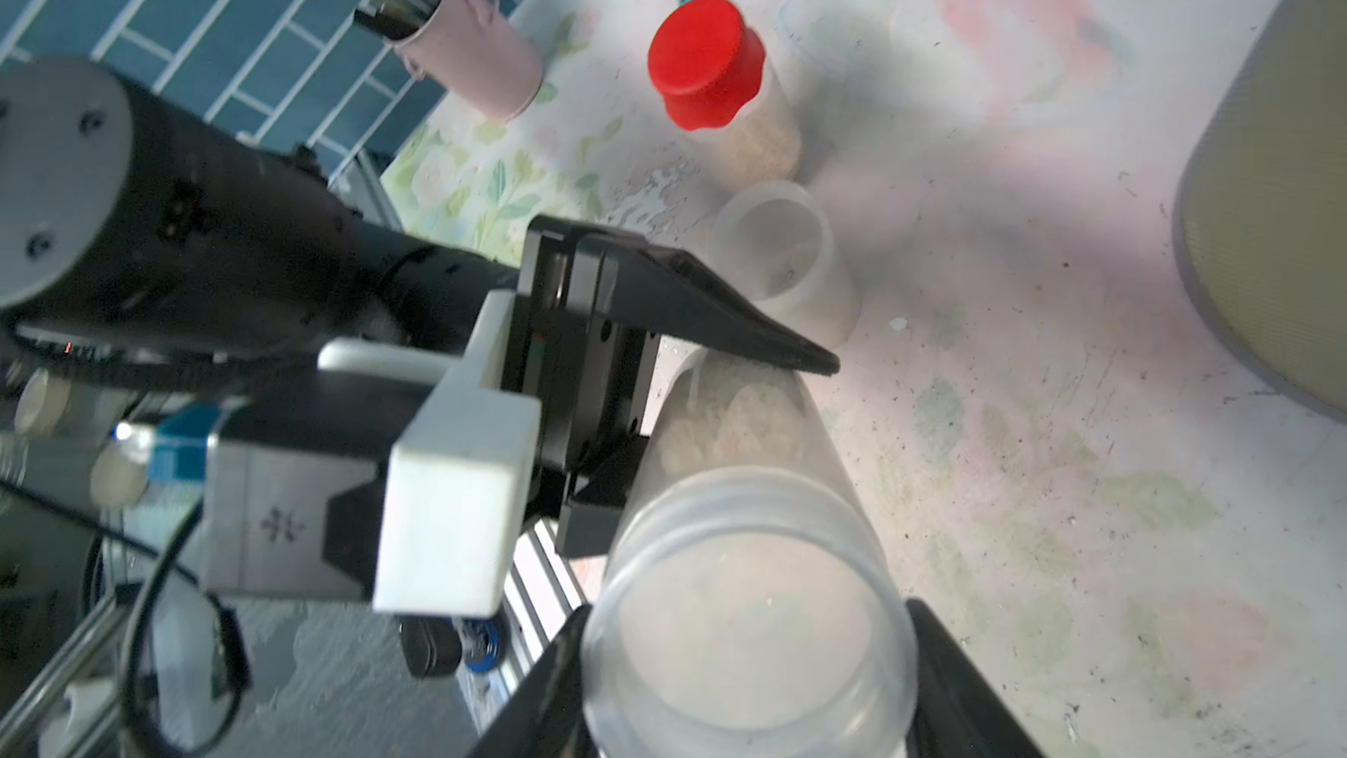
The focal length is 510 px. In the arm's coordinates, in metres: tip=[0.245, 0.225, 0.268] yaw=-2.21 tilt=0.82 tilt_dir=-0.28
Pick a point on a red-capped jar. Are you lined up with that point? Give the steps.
Red-capped jar: pixel (711, 72)
Going straight down, the gripper lands at: (738, 623)
Gap right in the picture ≈ -0.065 m
Gap up in the picture ≈ 0.243 m
Picture right, in the arm's axes = (cos(yaw), sin(yaw)) = (cos(-2.21), sin(-2.21)) = (-0.597, -0.803)
Picture up, in the arm's axes = (-sin(yaw), cos(yaw)) = (0.803, -0.597)
Move = gap right × picture right + gap up × picture up = -0.065 × (-0.597, -0.803) + 0.243 × (0.803, -0.597) = (0.234, -0.093) m
Target = tip + move = (0.245, 0.225) + (0.234, -0.093) = (0.479, 0.132) m
Length of the move = √(0.234² + (-0.093)²) = 0.252 m
Lined up (within 0.02 m)? 0.252 ≥ 0.02, so no
